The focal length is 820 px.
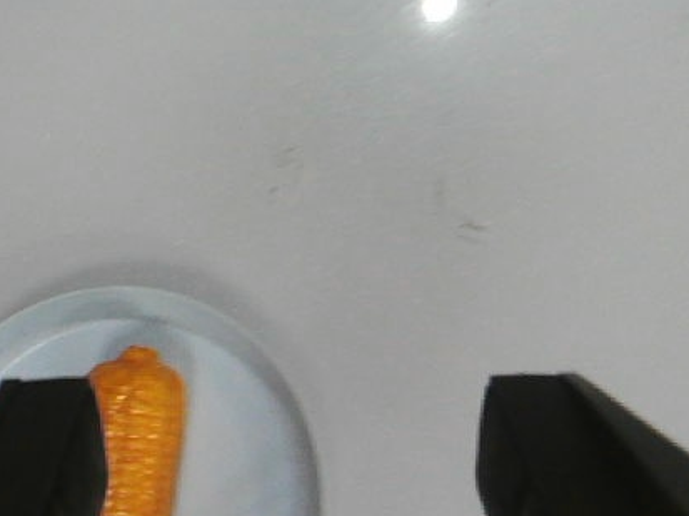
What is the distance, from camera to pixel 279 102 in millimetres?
380

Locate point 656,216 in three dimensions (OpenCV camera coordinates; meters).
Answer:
(0.135, -0.019, 0.373)

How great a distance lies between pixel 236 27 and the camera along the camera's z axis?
38.6cm

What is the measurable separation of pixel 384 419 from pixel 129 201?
0.151m

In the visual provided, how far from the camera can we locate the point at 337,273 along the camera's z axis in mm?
367

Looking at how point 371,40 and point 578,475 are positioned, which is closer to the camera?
point 578,475

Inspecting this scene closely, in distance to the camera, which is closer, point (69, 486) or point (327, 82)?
point (69, 486)

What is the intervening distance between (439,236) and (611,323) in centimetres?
8.0

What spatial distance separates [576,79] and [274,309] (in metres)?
0.173

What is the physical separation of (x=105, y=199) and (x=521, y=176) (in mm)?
189

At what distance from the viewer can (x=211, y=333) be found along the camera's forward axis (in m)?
0.361

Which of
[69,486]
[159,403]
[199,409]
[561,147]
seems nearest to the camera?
[69,486]

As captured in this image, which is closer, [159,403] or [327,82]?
[159,403]

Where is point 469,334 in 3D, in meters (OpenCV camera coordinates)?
(0.054, 0.033, 0.364)

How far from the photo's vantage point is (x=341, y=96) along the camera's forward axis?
381 millimetres

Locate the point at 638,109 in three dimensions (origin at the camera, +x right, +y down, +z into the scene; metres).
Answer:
(0.131, -0.067, 0.381)

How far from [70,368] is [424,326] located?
0.157 meters

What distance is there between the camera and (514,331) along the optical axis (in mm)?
364

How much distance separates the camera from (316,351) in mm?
361

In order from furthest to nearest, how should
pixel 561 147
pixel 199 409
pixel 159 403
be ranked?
pixel 561 147 → pixel 199 409 → pixel 159 403

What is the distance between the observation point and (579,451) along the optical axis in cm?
9.7

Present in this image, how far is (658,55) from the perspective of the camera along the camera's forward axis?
1.264ft

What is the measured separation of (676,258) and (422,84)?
5.24 inches
